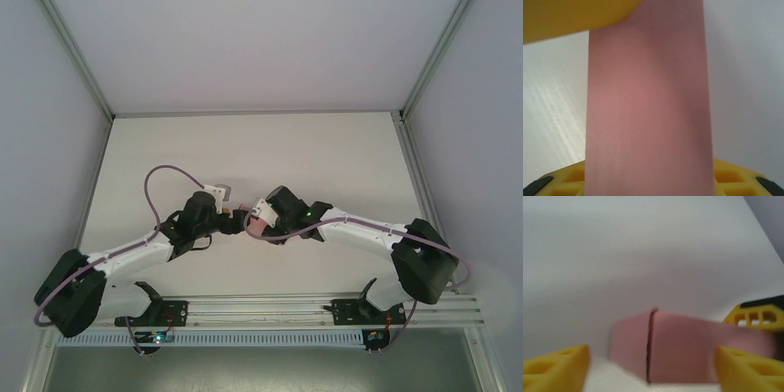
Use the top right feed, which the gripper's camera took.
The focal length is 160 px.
up or down in the picture so the gripper points at the paper box at (647,102)
Answer in a sentence. Move up in the image.
i need the depth for the paper box at (647,102)
(Unit: inches) Tell me briefly. Close to 2.2 inches.
